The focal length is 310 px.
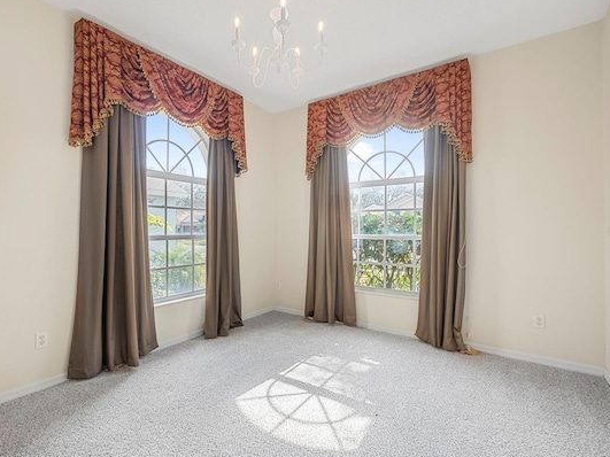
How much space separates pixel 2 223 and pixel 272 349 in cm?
231

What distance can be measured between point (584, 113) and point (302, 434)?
3.18 meters

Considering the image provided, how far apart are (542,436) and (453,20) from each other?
285cm

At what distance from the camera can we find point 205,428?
68.7 inches

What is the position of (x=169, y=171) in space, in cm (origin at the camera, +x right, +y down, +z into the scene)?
(-142, -59, 317)

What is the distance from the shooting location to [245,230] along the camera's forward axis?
395 cm

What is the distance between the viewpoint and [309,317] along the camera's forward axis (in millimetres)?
4001

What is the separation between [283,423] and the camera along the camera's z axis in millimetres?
1836

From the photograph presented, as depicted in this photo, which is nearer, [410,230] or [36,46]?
[36,46]

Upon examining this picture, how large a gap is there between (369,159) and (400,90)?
803 millimetres

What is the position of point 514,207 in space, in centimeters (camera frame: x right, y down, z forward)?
(183, -19, 294)

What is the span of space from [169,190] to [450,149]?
9.25 feet

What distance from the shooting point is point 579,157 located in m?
2.70

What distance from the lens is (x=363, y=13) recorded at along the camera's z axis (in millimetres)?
2399

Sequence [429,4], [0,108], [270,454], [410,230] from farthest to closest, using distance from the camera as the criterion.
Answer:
[410,230] → [429,4] → [0,108] → [270,454]

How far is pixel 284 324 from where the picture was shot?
3792mm

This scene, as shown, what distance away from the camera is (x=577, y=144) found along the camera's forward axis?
271 cm

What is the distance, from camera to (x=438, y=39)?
2.80 metres

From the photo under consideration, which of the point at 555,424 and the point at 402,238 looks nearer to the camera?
the point at 555,424

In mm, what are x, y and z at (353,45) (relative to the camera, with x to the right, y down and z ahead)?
(408, -1603, 2812)

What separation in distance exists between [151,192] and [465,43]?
10.4 feet

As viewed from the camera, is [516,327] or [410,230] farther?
[410,230]

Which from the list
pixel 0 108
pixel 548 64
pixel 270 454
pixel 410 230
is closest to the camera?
pixel 270 454
